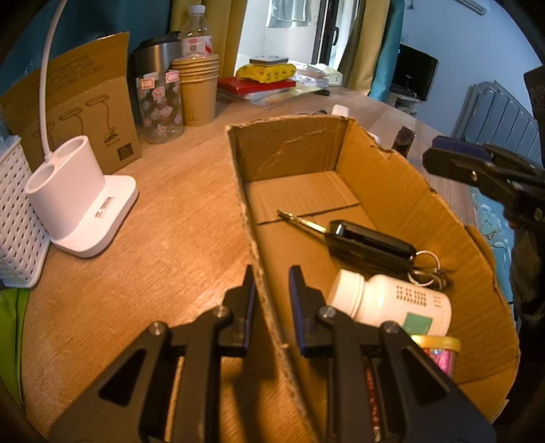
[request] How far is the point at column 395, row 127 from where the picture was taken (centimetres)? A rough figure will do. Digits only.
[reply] 39
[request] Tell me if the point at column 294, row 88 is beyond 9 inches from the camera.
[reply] yes
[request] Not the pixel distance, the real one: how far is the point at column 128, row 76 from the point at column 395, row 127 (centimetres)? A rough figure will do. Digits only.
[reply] 55
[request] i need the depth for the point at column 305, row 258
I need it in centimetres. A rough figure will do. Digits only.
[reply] 15
